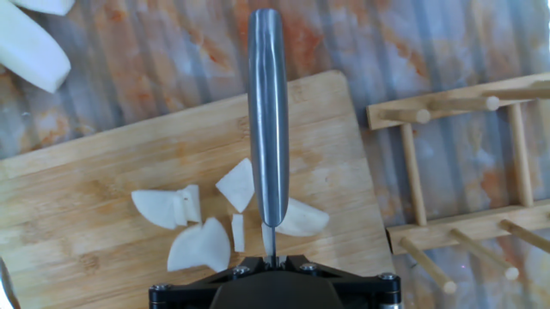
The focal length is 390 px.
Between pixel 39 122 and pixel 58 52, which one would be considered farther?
pixel 39 122

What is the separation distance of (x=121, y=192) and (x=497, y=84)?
33.6 cm

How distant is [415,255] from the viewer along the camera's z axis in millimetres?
312

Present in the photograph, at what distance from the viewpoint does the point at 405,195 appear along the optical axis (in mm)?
352

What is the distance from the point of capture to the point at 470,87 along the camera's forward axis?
33.5 centimetres

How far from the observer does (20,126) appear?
351 millimetres

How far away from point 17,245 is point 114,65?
18.1 cm

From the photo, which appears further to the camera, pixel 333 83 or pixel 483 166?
pixel 483 166

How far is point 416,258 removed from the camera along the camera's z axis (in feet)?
1.013

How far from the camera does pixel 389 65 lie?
0.342 m

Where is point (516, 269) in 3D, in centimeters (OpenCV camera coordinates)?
(15.4, 7.1, 25.2)

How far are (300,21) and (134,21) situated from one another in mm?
145

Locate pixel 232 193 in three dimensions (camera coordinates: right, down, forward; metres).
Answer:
(-0.039, 0.029, 0.330)

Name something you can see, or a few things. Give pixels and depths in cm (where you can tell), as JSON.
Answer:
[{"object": "bamboo cutting board", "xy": [77, 197], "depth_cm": 34.0}, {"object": "steel knife", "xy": [268, 112]}, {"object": "wooden peg rack", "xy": [465, 172], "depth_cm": 35.0}]

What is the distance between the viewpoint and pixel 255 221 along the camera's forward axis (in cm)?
34.0

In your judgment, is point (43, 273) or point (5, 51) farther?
point (43, 273)

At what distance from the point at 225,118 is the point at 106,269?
0.560 feet

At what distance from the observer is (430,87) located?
343 millimetres
